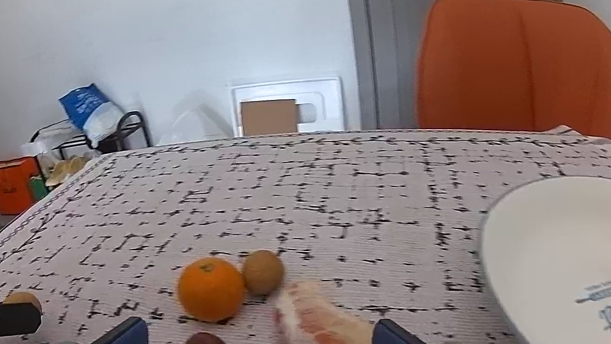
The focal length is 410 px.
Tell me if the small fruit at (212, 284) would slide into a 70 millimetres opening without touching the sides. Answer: yes
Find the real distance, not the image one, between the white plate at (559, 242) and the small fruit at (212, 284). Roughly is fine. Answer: approx 222 millimetres
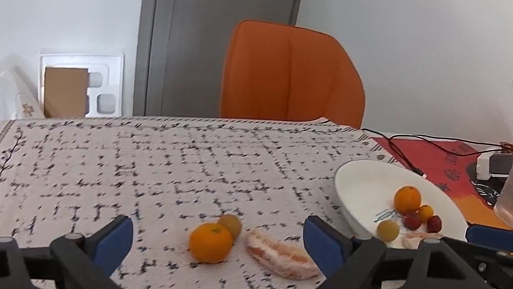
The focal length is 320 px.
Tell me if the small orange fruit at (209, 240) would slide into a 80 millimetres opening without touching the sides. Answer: yes
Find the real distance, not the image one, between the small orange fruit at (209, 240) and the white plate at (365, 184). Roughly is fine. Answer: approx 259 millimetres
